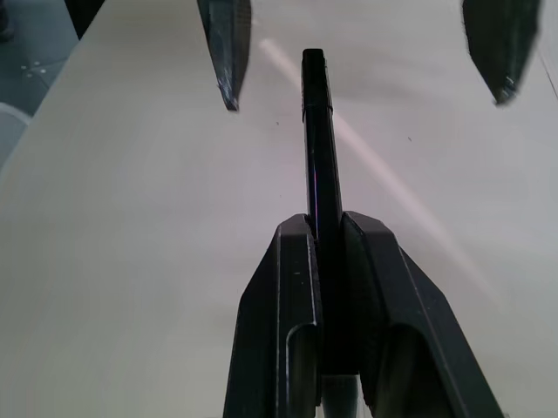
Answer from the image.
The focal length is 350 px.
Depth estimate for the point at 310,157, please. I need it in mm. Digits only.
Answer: 101
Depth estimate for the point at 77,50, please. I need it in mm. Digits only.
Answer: 247
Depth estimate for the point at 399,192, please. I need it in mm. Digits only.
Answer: 229
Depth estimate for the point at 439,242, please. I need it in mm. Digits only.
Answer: 217
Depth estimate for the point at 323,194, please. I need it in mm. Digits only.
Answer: 93
